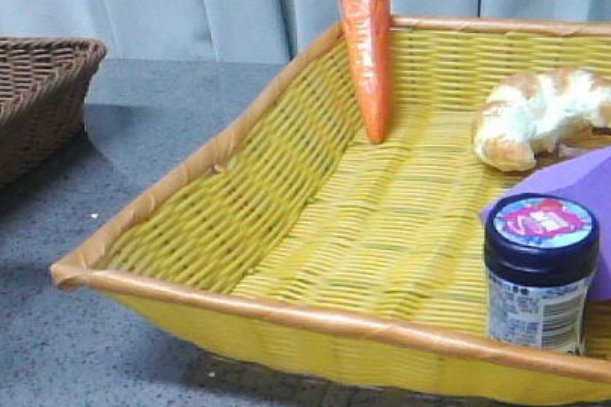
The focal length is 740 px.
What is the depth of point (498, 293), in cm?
32.1
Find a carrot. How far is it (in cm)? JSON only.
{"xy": [365, 6], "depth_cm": 56.0}
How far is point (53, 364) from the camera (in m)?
0.395
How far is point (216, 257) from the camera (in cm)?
42.4
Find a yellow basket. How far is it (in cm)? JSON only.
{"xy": [302, 247], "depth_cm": 46.1}
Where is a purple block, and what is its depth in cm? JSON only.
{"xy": [607, 180], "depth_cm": 35.6}
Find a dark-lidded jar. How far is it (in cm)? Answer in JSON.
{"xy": [540, 235], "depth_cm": 30.7}
